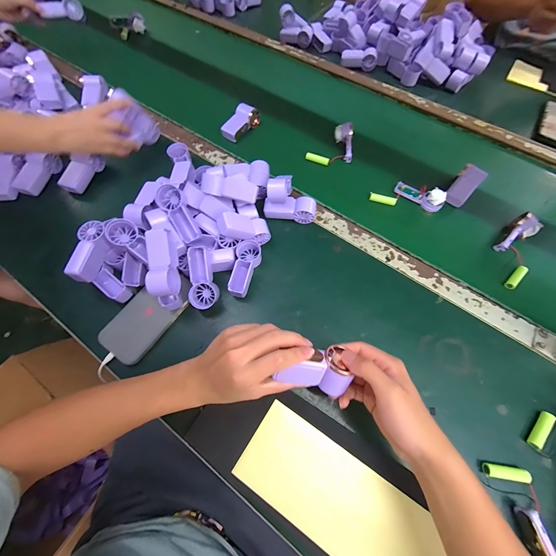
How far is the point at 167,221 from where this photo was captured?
1.309ft

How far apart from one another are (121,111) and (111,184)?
13.8 centimetres

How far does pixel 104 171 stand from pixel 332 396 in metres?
0.600

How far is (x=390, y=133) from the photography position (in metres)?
0.697

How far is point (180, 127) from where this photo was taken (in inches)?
23.42

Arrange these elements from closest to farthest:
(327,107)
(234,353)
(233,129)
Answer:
(234,353), (233,129), (327,107)

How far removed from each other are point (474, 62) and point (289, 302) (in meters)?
0.759

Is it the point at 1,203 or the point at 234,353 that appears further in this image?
the point at 1,203

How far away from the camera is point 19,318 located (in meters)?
1.017

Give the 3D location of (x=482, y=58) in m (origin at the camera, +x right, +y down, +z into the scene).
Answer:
(0.496, -0.534, 0.616)

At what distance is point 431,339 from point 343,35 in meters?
0.838

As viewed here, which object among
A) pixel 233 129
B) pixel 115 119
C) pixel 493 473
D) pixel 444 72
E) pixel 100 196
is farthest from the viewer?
pixel 444 72

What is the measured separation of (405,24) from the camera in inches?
26.86

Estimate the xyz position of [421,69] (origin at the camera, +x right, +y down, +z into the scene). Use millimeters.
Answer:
(361, -527, 640)

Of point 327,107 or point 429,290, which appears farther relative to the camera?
point 327,107

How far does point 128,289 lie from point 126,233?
9.0 cm

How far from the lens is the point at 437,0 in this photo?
0.815 meters

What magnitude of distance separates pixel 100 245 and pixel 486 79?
3.942ft

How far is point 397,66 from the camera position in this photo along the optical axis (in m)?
0.676

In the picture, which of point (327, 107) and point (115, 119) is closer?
point (115, 119)

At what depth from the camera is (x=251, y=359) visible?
254 millimetres

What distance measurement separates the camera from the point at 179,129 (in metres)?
0.585

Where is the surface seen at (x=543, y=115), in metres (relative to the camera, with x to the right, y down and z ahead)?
(0.638, -0.390, 0.609)
